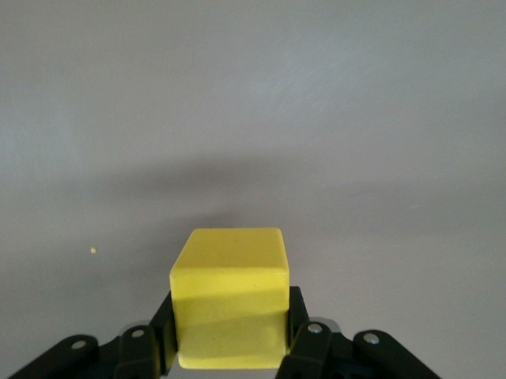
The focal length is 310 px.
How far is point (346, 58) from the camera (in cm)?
25.4
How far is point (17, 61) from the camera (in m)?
0.262
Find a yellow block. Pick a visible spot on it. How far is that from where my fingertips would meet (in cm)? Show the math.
Where the fingertips would meet: pixel (234, 302), depth ~ 16.4 cm
Yellow block: pixel (229, 272), depth ~ 12.4 cm
Forward = object depth - fingertip depth = 12.4 - 16.4 = -4.0 cm
Right of the fingertips ~ 0.1 cm
Down from the fingertips ~ -2.6 cm
Total distance = sqrt(forward**2 + right**2 + down**2) = sqrt((-4.0)**2 + 0.1**2 + (-2.6)**2) = 4.8 cm
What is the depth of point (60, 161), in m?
0.280
